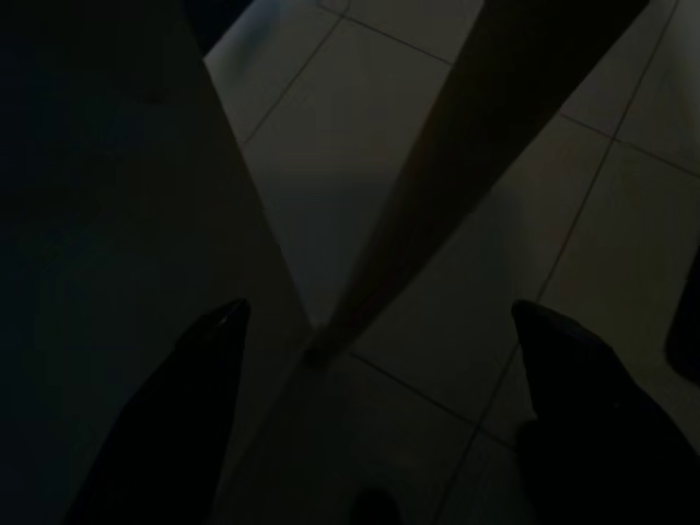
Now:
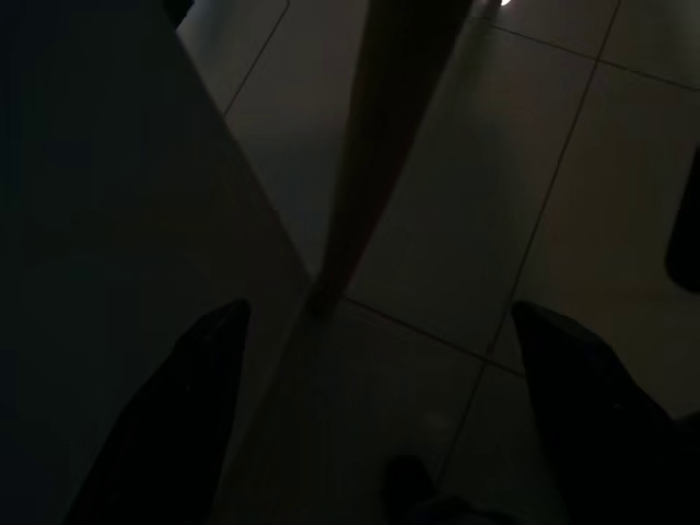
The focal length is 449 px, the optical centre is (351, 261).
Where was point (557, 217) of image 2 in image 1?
[561, 289]
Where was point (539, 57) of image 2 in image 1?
[558, 128]
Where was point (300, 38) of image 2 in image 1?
[326, 80]
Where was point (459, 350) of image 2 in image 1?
[452, 415]
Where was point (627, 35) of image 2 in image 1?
[643, 118]
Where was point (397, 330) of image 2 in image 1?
[392, 387]
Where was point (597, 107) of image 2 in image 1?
[609, 185]
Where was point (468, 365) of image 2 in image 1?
[459, 432]
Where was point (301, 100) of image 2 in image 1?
[320, 141]
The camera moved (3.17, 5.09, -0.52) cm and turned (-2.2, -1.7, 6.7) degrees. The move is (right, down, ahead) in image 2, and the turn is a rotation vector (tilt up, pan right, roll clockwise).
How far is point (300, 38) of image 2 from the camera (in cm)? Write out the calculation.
Same point in image 1: (326, 80)
Lens distortion: small
Corrected for the turn = (326, 80) rotated by (2.2, 1.7, -6.7) degrees = (317, 64)
Parallax in y = 64 - 38 = 26 px
Pixels from centre = 64 - 261 = -197 px
Depth = (focal length * move down - pixels from centre * move ahead) / parallax = (449 * 5.09 - (-197) * (-0.52)) / 26 = (2285.41 - 102.44) / 26 = 2182.97 / 26 = 84.0 cm
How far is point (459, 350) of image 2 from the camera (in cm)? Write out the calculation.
Same point in image 1: (452, 415)
Lens distortion: small
Corrected for the turn = (452, 415) rotated by (2.2, 1.7, -6.7) degrees = (481, 384)
Parallax in y = 384 - 350 = 34 px
Pixels from centre = 384 - 261 = 123 px
Depth = (focal length * move down - pixels from centre * move ahead) / parallax = (449 * 5.09 - 123 * (-0.52)) / 34 = (2285.41 - (-63.96)) / 34 = 2349.37 / 34 = 69.1 cm
